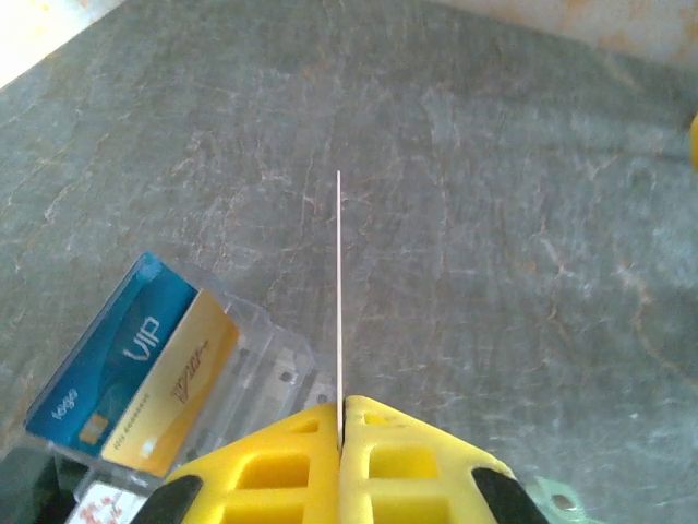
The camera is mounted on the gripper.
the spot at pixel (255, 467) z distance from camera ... 70 mm
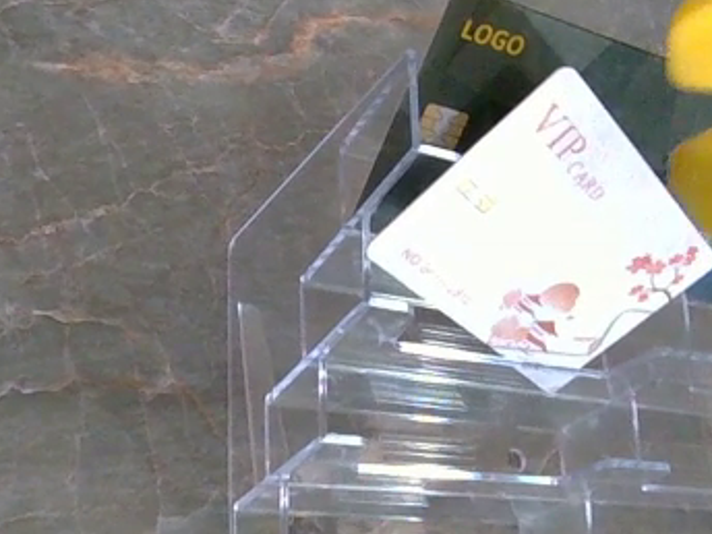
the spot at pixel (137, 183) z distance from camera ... 240 mm
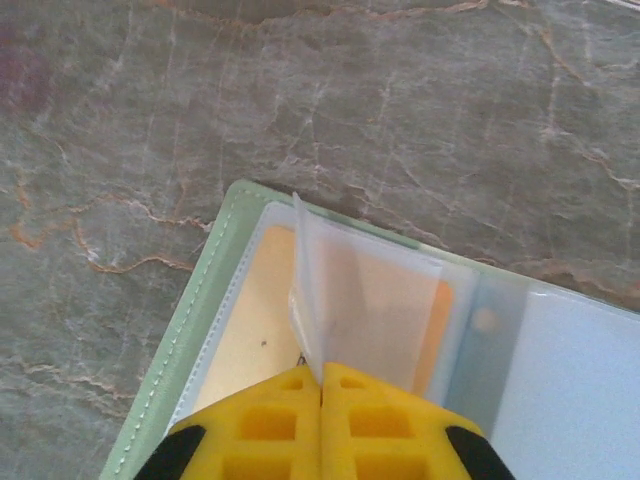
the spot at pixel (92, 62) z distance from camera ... 147 mm
